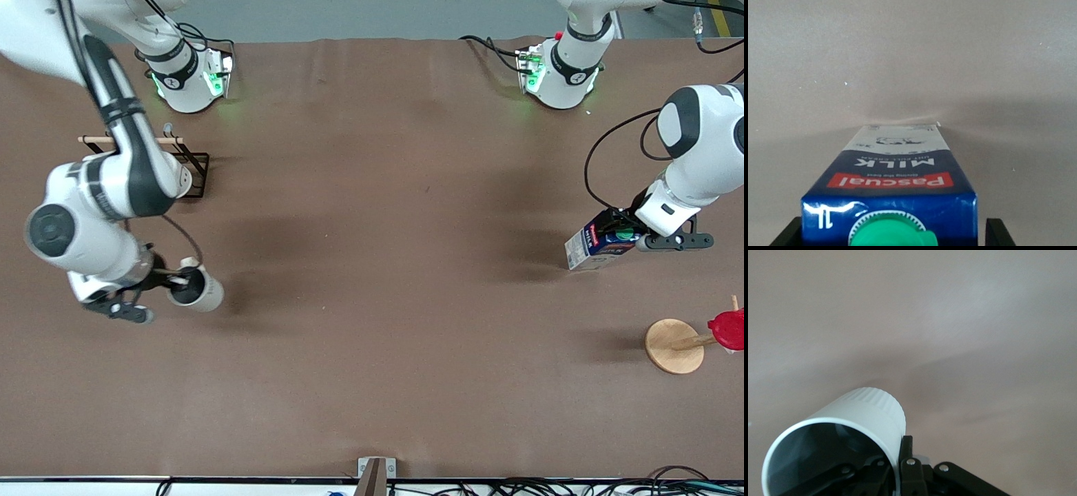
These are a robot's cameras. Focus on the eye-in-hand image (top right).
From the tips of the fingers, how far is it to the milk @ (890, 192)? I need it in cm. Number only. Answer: 4.8
